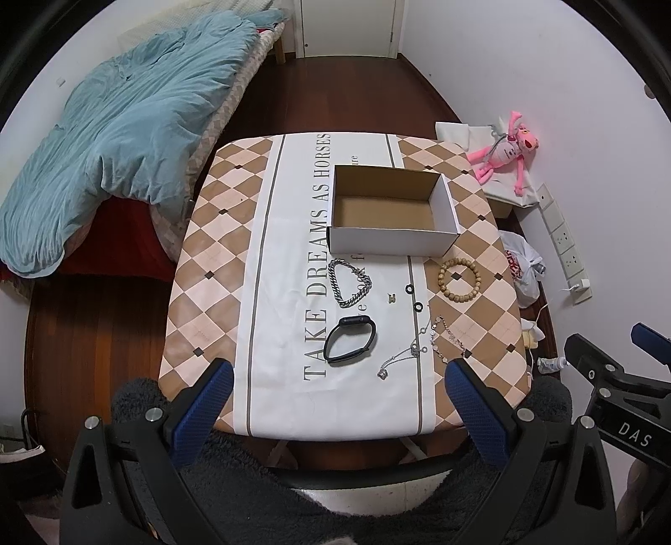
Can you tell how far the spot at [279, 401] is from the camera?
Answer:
304 millimetres from the camera.
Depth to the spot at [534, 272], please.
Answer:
I'd estimate 697 millimetres.
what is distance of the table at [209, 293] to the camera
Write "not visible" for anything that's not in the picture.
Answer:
Around 358 millimetres.
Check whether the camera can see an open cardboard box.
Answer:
Yes.
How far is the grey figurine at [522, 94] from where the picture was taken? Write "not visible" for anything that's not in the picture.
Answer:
not visible
